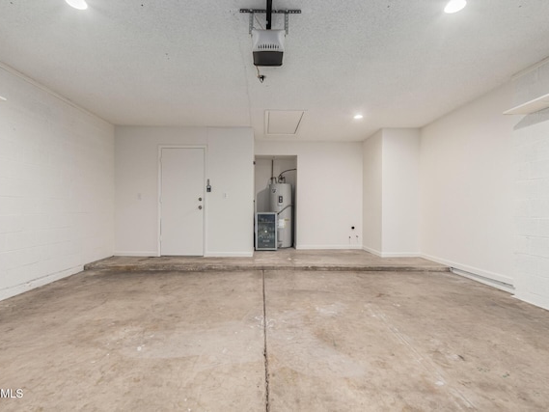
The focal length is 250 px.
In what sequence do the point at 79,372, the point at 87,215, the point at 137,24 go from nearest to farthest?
the point at 79,372
the point at 137,24
the point at 87,215

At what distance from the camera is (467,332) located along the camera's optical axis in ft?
6.95

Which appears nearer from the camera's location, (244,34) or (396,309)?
(244,34)

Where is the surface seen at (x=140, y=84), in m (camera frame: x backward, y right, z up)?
(-2.95, -1.65, 1.49)

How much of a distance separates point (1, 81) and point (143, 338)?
3.07 m

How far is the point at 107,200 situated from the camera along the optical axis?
433cm

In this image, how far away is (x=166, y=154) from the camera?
4.56 m

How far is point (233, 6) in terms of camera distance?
1.85 metres

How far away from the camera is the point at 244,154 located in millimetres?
4618

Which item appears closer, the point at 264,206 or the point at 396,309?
the point at 396,309

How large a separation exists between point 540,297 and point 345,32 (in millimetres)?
3279

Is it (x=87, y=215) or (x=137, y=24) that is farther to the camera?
(x=87, y=215)

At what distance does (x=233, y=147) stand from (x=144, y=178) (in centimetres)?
177

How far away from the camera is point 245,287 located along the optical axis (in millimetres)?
3150

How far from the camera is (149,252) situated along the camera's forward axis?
4525 mm

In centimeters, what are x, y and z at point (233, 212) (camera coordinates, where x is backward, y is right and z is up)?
(-460, -77, -13)

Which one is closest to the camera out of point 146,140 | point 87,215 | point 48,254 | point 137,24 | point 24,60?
point 137,24

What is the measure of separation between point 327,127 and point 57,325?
462cm

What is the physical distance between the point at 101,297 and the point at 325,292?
257 cm

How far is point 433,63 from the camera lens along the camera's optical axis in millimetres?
2610

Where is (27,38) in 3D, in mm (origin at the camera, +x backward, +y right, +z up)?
(-2109, -2211, 1500)

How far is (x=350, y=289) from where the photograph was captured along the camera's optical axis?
3105 mm

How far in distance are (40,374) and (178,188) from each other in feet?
11.3
